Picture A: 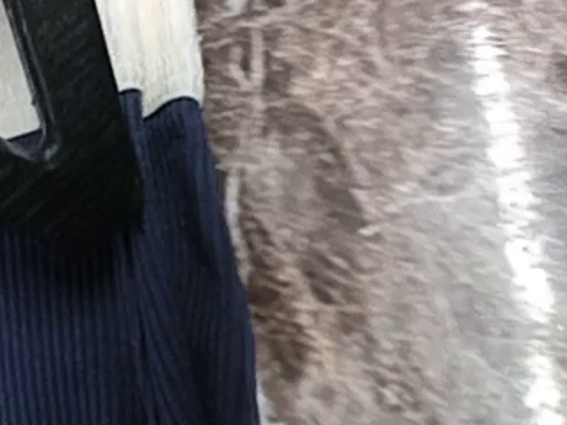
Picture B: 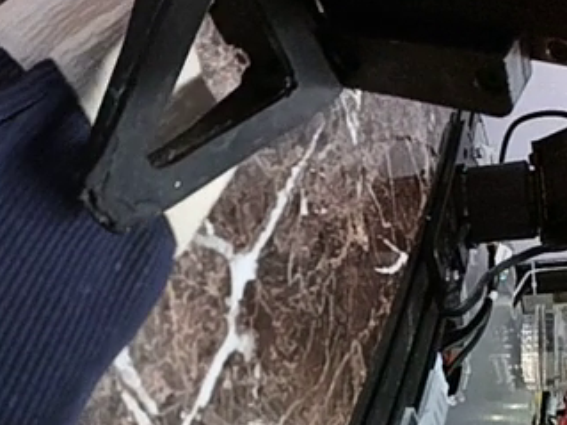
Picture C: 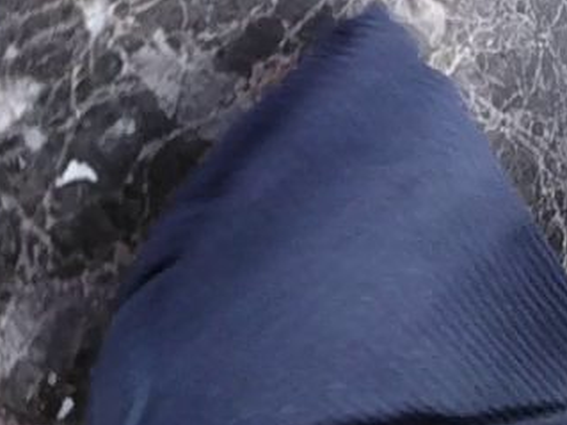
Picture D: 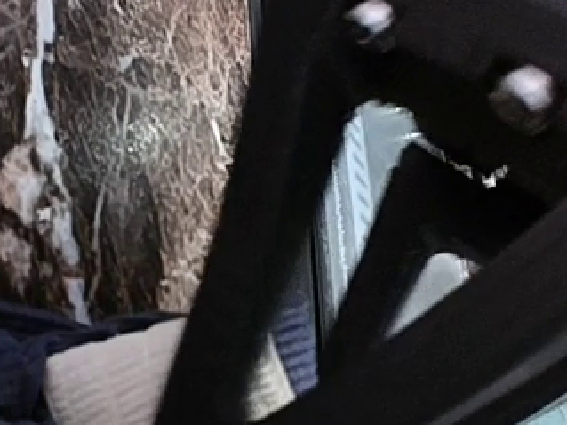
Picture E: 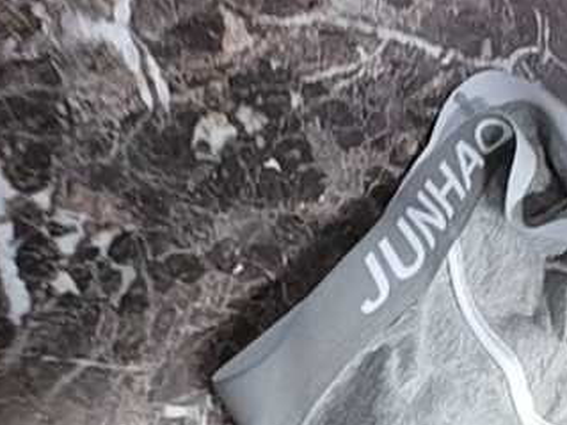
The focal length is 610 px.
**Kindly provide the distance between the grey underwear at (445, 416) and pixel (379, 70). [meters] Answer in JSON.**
{"value_m": 0.132}

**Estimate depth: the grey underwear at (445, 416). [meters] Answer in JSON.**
{"value_m": 0.214}

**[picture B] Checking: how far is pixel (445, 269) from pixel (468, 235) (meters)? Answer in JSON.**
{"value_m": 0.062}

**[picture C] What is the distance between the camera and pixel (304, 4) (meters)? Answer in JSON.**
{"value_m": 0.103}

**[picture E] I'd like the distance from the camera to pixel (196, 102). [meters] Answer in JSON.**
{"value_m": 0.181}

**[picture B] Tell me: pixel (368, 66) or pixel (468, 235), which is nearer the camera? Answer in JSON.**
{"value": "pixel (368, 66)"}

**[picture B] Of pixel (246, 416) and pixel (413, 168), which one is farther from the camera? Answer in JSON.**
{"value": "pixel (413, 168)"}

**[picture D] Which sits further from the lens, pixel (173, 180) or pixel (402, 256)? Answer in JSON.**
{"value": "pixel (173, 180)"}

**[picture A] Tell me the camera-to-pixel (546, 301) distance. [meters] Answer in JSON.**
{"value_m": 0.100}

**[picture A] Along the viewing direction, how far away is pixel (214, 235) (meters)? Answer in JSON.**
{"value_m": 0.106}

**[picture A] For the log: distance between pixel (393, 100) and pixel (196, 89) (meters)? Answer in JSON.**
{"value_m": 0.037}

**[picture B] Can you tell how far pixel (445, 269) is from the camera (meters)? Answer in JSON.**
{"value_m": 0.421}

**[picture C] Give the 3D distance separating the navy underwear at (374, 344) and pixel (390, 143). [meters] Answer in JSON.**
{"value_m": 0.034}

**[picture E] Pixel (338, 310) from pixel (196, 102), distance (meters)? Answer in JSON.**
{"value_m": 0.078}

